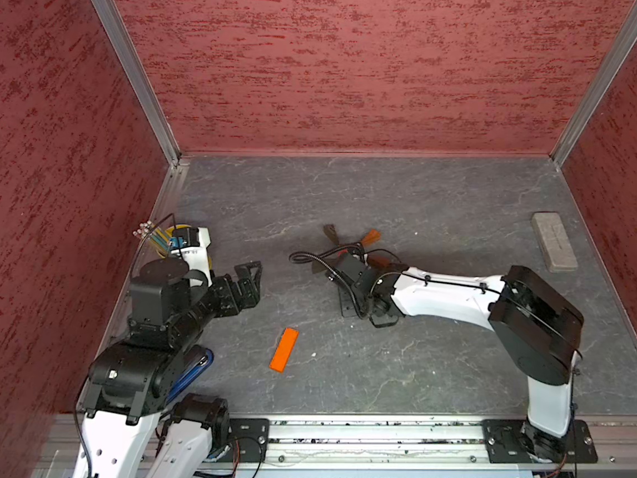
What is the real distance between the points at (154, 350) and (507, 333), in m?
0.420
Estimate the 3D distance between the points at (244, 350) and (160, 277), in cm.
44.6
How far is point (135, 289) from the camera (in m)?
0.468
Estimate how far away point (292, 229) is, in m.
1.062
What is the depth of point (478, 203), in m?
1.129
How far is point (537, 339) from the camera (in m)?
0.484
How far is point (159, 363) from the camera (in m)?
0.455
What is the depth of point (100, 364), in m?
0.448
